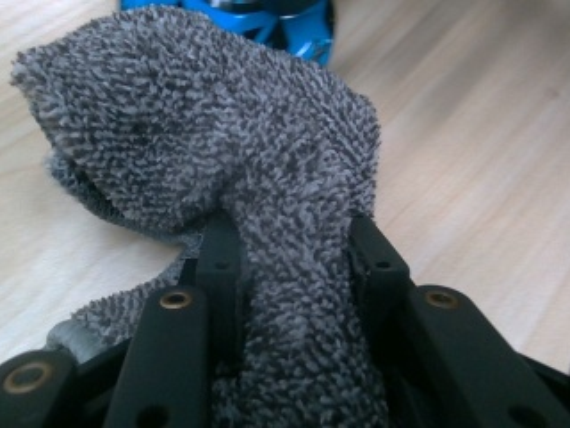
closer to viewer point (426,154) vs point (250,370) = Point (250,370).
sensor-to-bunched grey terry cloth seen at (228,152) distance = 8.3 centimetres.
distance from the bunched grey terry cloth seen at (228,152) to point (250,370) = 4.4 centimetres.
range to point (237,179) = 8.4 centimetres.
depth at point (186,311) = 6.4 centimetres.
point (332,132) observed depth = 9.4 centimetres.
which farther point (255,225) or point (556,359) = Point (556,359).
